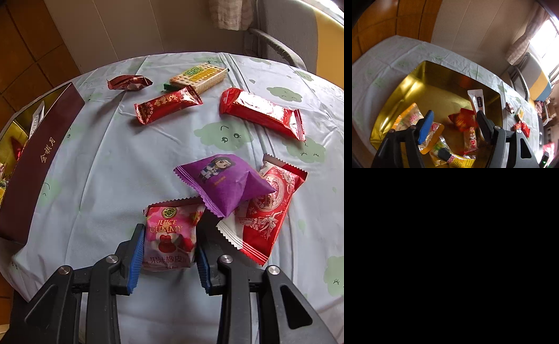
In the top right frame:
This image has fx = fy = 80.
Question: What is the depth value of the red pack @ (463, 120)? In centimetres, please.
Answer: 18.1

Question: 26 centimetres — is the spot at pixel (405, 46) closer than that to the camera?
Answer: no

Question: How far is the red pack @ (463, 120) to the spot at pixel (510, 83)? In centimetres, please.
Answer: 105.9

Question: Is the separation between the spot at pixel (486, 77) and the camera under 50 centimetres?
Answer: yes

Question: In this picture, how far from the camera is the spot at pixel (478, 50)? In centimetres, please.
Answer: 111.2

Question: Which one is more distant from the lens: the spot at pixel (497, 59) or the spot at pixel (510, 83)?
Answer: spot at pixel (497, 59)

